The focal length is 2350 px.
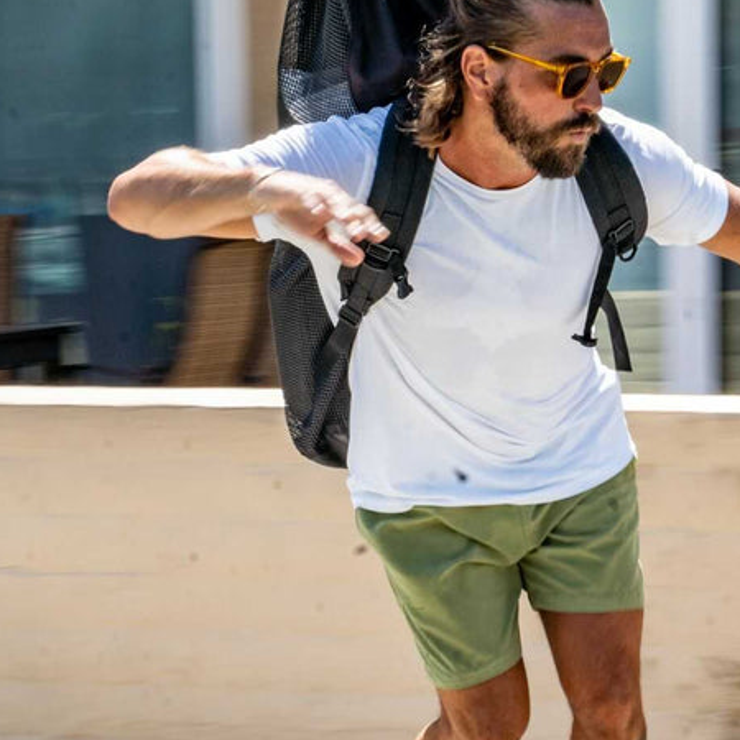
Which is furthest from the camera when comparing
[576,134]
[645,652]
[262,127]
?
[262,127]

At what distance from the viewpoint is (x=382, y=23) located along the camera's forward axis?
404 cm

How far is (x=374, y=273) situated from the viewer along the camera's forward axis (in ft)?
12.5

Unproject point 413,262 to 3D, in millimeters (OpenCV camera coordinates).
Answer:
(73, -179, 3936)

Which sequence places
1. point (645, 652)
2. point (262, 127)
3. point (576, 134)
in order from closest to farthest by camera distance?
point (576, 134) < point (645, 652) < point (262, 127)

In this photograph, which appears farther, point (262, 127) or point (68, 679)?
point (262, 127)

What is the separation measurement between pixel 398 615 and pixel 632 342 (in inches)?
135

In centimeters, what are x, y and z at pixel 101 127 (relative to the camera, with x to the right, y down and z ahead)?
(-106, -95, 946)

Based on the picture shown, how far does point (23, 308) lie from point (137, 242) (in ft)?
2.62

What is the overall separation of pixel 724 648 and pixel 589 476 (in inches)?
43.6

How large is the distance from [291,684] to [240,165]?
2.00m

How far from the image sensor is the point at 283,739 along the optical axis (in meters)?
5.45

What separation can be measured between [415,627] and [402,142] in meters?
0.89

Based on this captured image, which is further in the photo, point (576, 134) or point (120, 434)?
point (120, 434)

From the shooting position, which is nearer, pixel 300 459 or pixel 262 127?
pixel 300 459

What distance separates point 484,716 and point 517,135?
3.46 ft

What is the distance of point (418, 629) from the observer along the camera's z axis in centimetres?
419

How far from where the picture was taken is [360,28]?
406cm

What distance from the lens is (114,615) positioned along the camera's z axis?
5.61 m

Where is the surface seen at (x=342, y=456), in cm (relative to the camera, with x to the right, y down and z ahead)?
(-5, 15, 421)

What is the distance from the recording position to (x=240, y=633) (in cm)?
549

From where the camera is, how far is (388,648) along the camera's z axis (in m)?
5.36

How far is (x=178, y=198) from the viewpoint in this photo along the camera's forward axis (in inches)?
146
